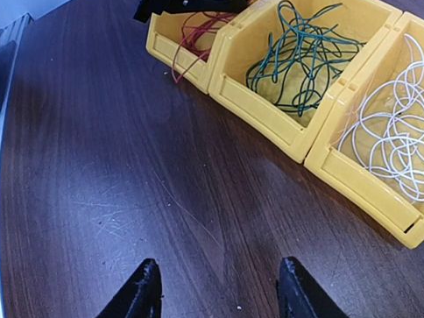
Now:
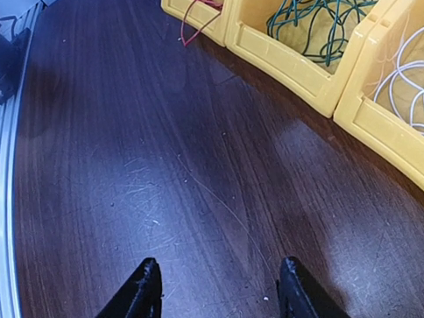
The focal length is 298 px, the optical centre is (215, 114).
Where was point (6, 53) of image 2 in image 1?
out of view
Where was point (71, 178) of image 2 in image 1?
[59, 195]
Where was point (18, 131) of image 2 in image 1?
[3, 145]
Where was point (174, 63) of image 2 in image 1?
[160, 96]
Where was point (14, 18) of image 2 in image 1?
[1, 30]
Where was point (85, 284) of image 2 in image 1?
[72, 294]
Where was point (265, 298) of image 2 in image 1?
[239, 307]
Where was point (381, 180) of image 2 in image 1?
[338, 210]
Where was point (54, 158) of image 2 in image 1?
[41, 174]
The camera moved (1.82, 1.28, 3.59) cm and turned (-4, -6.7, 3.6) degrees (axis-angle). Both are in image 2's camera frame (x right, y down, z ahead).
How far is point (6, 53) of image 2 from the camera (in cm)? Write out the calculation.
Same point in image 1: out of view, so can't triangulate
Depth by eye ≈ 45.9 cm
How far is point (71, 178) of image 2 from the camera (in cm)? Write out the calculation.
Same point in image 1: (59, 195)
Lens distortion: too large to triangulate
Depth by eye ≈ 29.8 cm
